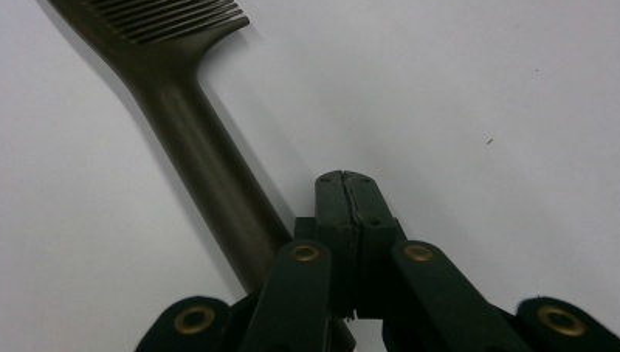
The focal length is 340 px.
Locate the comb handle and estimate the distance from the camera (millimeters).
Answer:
(196, 134), 99 millimeters

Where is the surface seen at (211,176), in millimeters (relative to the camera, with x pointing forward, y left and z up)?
(97, 28, 0)

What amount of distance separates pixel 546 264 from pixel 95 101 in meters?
0.17

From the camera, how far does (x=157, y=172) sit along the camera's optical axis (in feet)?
0.35

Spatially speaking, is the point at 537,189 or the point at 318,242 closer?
the point at 318,242

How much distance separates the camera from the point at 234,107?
11.6 centimetres

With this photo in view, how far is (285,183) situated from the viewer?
0.11 metres

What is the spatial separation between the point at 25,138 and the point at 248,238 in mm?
80

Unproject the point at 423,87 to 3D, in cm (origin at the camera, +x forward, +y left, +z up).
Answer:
(13.0, -4.4, 3.4)

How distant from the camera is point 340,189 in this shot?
88 millimetres

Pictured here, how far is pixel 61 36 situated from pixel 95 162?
4.5 centimetres

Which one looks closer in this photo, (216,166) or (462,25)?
(216,166)

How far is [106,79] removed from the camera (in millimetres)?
111

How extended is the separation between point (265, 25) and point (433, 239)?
9.8 centimetres

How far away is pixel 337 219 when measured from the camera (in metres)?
0.08

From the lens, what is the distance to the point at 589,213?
0.428 feet

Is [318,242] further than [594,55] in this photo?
No

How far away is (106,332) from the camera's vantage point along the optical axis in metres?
0.10
